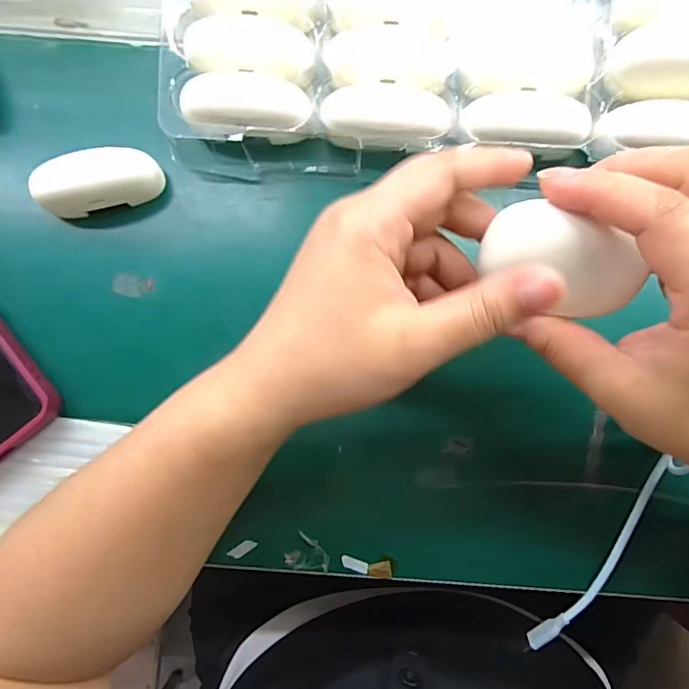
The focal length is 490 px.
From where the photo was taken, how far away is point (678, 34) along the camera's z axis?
259 millimetres

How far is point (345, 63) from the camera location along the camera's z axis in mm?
278

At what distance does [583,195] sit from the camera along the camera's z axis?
17.4 cm

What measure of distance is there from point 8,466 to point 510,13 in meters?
0.380

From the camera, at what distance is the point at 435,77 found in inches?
10.81

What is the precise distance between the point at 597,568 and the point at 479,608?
18.6cm

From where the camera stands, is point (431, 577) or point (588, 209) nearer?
point (588, 209)

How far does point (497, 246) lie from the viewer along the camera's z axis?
0.633ft

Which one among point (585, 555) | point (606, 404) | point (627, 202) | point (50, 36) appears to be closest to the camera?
point (627, 202)

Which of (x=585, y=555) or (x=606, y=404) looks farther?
(x=585, y=555)

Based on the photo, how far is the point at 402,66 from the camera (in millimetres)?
276

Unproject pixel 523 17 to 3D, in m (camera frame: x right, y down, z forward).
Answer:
(0.100, -0.177, 0.283)

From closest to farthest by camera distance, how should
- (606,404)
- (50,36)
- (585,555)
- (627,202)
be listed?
(627,202)
(606,404)
(585,555)
(50,36)

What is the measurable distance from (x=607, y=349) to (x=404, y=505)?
0.475 feet

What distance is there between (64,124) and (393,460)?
10.96 inches

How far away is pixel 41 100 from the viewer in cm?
30.9

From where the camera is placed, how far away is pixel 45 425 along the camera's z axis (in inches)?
11.11

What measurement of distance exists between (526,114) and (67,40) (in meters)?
0.261

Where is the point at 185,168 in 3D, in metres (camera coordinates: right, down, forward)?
(-0.090, -0.099, 0.297)

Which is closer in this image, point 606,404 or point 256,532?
point 606,404

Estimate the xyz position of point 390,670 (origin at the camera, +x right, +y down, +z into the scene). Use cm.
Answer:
(2.5, 17.5, 24.4)

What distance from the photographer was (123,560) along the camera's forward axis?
20.3cm

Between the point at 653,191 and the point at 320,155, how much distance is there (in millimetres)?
187
